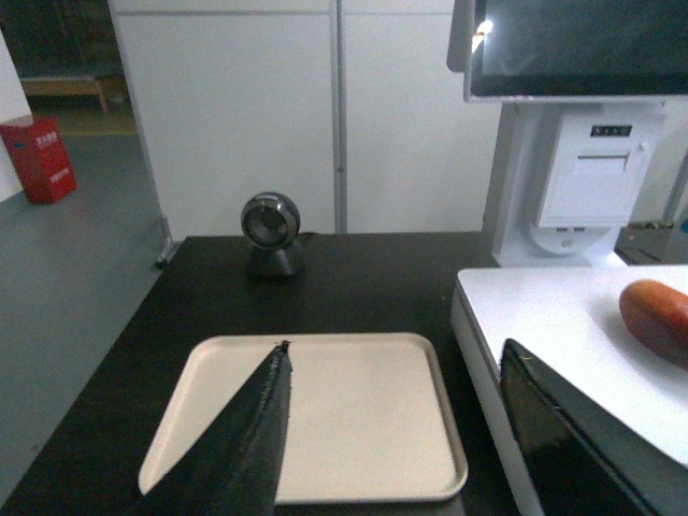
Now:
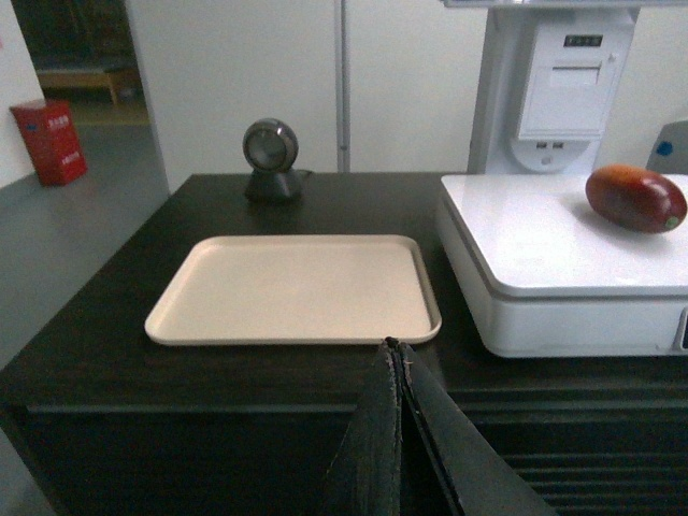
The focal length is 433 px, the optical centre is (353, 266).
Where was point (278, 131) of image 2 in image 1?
[279, 207]
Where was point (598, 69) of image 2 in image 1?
[625, 158]
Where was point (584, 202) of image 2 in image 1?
[615, 314]
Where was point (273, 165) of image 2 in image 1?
[274, 240]
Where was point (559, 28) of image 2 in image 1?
[585, 118]
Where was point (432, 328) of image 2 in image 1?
[458, 478]
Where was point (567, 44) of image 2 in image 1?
[593, 134]
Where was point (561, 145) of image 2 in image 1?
[583, 229]
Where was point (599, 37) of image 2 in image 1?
[628, 127]
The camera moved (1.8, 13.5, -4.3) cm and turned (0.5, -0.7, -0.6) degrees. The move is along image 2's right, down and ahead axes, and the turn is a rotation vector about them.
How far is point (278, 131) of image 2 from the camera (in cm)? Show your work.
Same point in image 1: (279, 207)
Lens distortion: small
Without the rotation = (279, 207) rotated by (-0.5, 0.7, 0.6) degrees = (285, 210)
Shift in y = 210 - 131 = 79 px
Pixels from centre = 210 - 266 = -56 px
Depth = (focal length * move down - pixels from centre * move ahead) / shift = (433 * 13.5 - (-56) * (-4.3)) / 79 = (5845.5 - 240.8) / 79 = 5604.7 / 79 = 70.9 cm
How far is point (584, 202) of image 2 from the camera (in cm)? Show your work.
Same point in image 1: (615, 314)
Lens distortion: small
Without the rotation = (615, 314) rotated by (-0.5, 0.7, 0.6) degrees = (622, 321)
Shift in y = 321 - 202 = 119 px
Pixels from centre = 321 - 266 = 55 px
Depth = (focal length * move down - pixels from centre * move ahead) / shift = (433 * 13.5 - 55 * (-4.3)) / 119 = (5845.5 - (-236.5)) / 119 = 6082 / 119 = 51.1 cm
